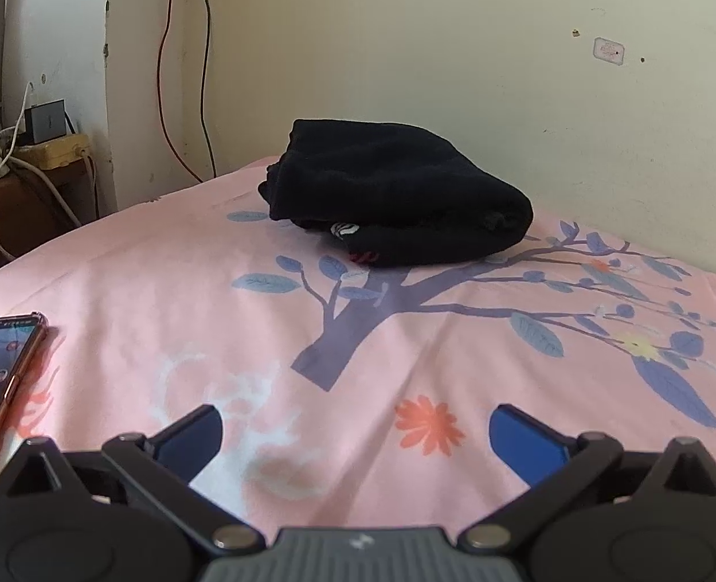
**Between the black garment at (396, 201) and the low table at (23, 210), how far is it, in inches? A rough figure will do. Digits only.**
22

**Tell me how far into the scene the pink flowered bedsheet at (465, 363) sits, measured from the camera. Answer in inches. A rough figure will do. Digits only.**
9

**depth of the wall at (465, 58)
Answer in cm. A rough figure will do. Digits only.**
40

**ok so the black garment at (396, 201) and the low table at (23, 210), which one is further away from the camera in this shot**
low table

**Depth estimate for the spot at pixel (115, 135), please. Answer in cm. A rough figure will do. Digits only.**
54

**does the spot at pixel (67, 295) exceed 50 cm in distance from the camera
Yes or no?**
No.

